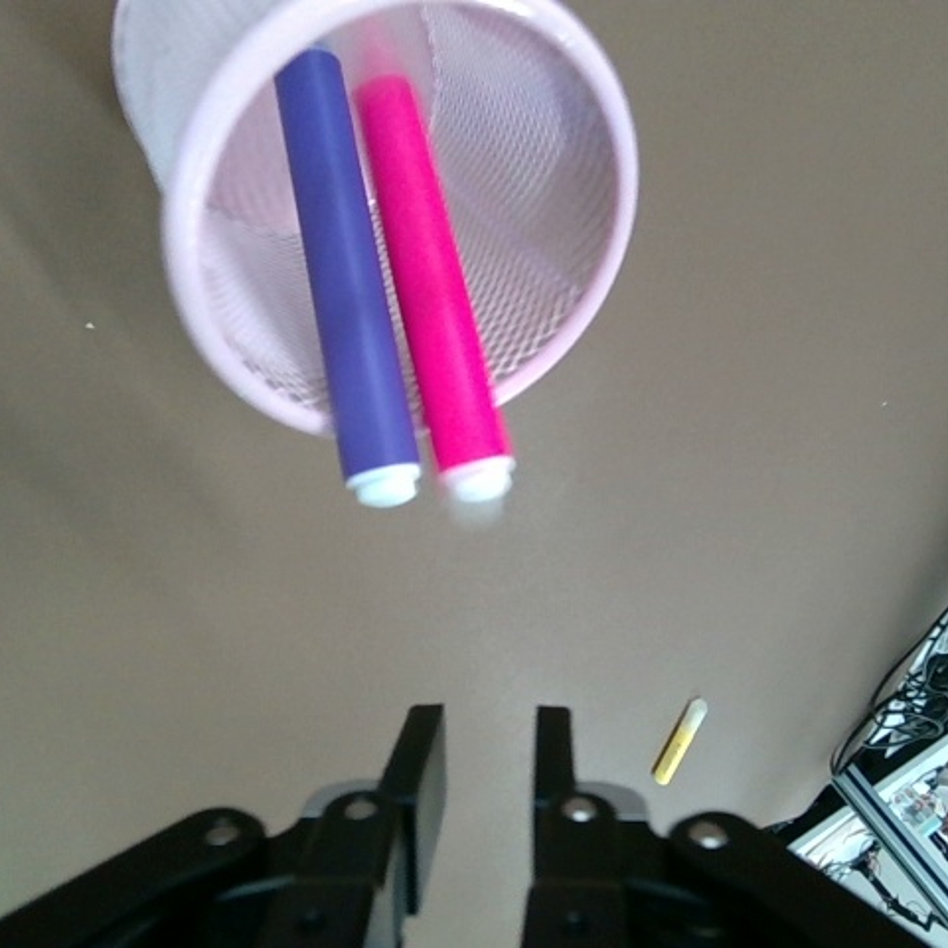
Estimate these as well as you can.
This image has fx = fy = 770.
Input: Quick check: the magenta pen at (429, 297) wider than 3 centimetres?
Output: No
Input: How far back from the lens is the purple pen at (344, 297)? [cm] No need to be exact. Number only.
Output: 15
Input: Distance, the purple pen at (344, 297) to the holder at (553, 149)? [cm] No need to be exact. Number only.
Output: 6
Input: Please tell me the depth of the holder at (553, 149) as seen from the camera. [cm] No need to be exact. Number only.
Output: 17
